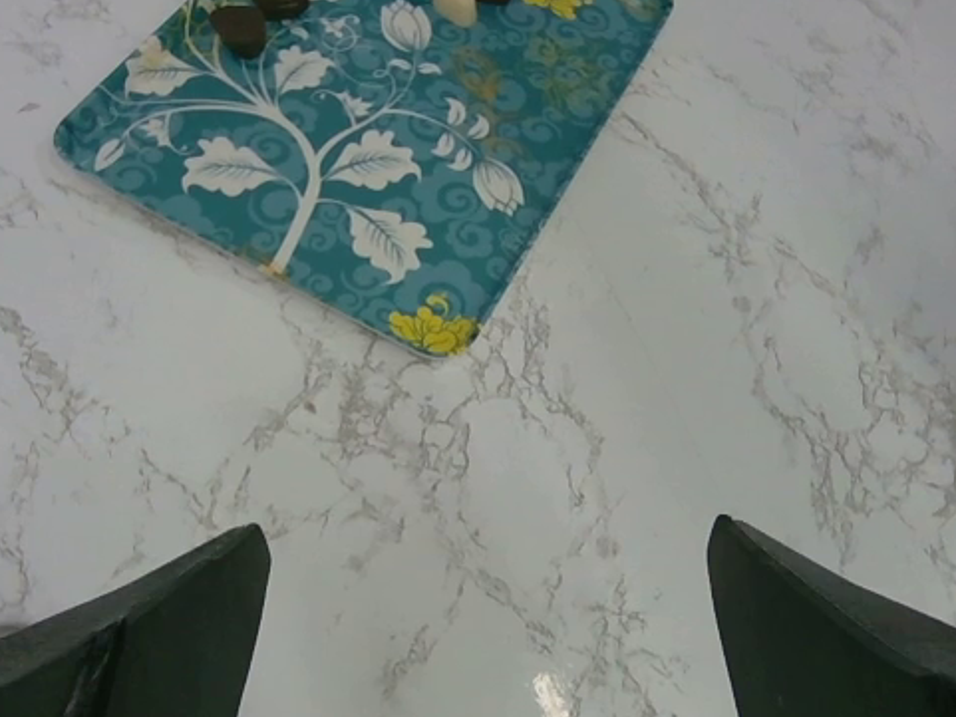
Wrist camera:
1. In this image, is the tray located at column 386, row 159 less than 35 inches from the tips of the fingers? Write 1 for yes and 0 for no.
1
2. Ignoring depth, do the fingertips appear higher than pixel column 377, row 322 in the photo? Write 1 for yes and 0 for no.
0
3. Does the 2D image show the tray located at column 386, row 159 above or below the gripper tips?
above
